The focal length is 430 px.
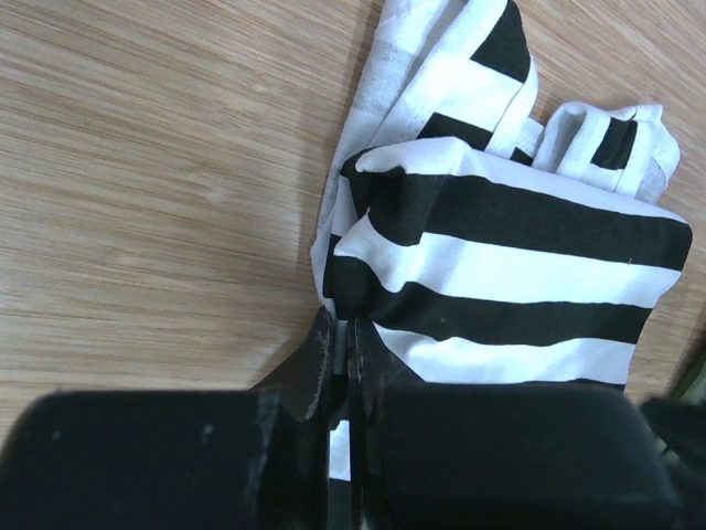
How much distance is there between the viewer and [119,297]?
12.3cm

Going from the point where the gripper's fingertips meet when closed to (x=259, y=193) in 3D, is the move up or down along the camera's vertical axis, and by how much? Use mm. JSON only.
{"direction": "up", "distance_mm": 40}

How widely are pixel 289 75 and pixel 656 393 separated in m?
0.293

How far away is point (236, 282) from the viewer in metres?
0.136

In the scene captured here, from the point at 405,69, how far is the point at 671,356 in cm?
25.6

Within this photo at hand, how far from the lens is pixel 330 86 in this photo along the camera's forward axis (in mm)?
130

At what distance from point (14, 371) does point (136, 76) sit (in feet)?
0.282

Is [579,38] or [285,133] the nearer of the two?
[285,133]

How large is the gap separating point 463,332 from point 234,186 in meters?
0.090

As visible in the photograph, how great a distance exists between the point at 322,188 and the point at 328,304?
37mm

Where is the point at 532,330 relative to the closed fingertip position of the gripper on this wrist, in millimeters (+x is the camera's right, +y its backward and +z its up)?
(71, -13, -6)

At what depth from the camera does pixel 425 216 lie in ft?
0.415

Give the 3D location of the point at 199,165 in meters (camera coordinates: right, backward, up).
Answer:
(-0.044, -0.122, 0.029)

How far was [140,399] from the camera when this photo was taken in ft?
0.110

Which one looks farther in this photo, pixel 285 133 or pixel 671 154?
pixel 671 154

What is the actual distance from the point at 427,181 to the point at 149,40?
0.266 feet

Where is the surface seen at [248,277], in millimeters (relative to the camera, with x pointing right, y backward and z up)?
(-33, -138, -3)

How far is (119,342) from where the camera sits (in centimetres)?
12.7

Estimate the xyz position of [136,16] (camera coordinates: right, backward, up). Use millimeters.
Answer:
(-54, -105, 62)

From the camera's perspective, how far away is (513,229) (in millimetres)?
142

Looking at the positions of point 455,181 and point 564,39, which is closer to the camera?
point 455,181

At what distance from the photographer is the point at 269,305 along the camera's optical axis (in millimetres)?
143

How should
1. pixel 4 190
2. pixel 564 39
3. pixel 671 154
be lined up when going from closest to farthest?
pixel 4 190 → pixel 564 39 → pixel 671 154

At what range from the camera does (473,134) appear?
0.144 m

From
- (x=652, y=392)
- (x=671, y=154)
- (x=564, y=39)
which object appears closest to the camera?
(x=564, y=39)

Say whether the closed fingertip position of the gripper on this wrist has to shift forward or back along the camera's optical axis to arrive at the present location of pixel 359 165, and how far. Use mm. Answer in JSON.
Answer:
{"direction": "back", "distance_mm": 24}

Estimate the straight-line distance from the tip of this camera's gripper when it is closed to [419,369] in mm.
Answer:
31
